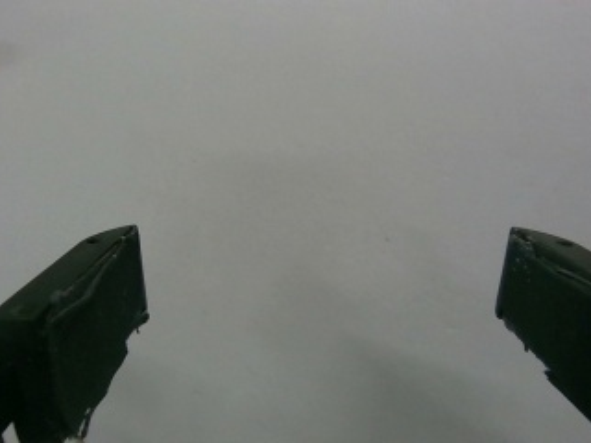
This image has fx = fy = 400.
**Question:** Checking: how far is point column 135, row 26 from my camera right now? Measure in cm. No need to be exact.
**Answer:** about 24 centimeters

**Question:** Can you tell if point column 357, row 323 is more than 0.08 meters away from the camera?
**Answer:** yep

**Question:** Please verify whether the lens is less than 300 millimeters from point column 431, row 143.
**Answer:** yep

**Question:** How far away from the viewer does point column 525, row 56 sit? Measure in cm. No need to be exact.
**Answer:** about 23 centimeters

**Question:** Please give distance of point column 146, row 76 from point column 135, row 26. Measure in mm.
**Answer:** about 53 millimeters

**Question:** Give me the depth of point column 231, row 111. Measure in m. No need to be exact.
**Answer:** about 0.20 meters

